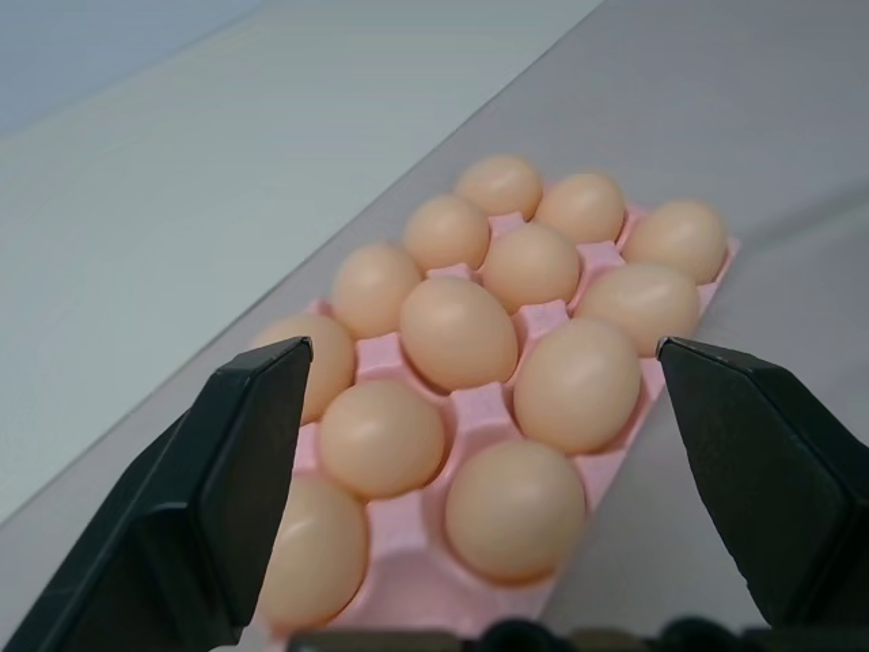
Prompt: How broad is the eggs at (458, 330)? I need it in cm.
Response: around 4.0 cm

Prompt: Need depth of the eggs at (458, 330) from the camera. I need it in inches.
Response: around 7.3 in

